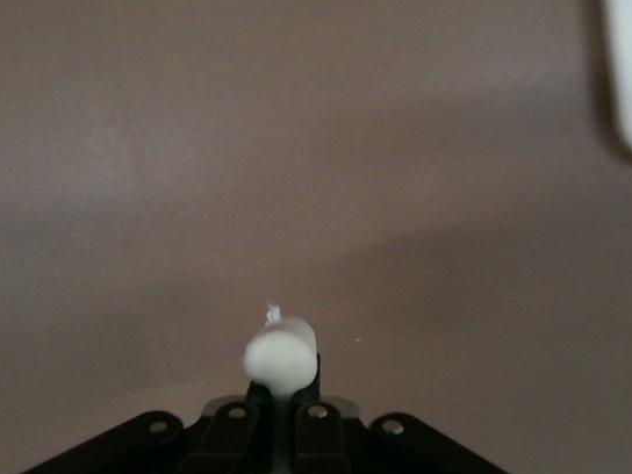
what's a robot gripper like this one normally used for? grasping and holding things
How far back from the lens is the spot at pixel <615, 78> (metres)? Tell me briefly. Roughly 0.254 m.
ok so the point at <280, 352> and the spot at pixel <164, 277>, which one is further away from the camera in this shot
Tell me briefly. Probably the spot at pixel <164, 277>.
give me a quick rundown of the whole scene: A black gripper at the bottom of the frame has a rounded white object between its jaws, with a small ragged bit sticking up from the top. Behind it is a mostly bare brownish-grey surface with soft shadows. Part of a white object with a rounded corner shows at the upper right edge.
